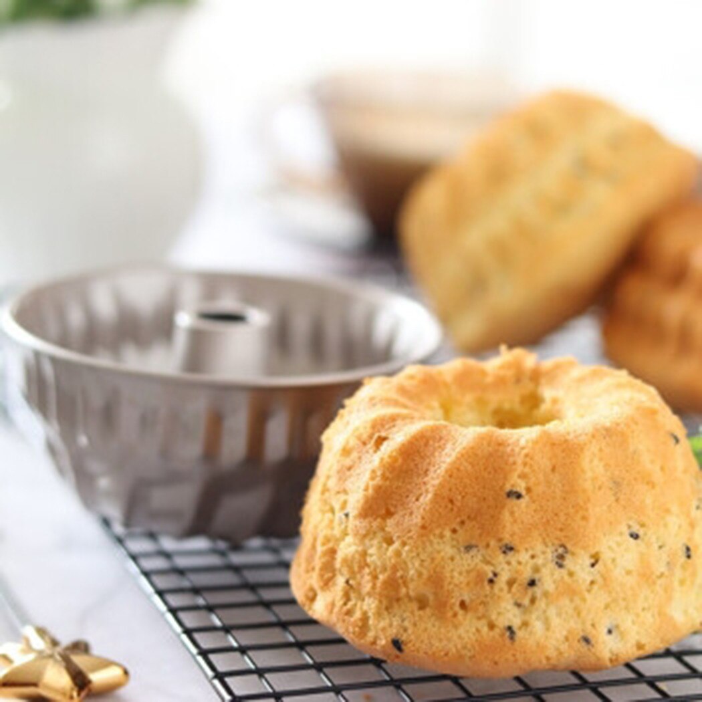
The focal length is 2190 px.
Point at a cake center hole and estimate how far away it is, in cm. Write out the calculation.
Location: (501, 411)
Edges: (444, 411), (556, 410)
Size in pixels = √((556 - 444)² + (411 - 410)²) = 112 px
Real size ≈ 2.8 cm
Distance = focal length × real size / size in pixels = 2190 × 2.8 / 112 = 54.8 cm
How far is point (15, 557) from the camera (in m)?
0.584
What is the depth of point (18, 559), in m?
0.583
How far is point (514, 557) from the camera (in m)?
0.504
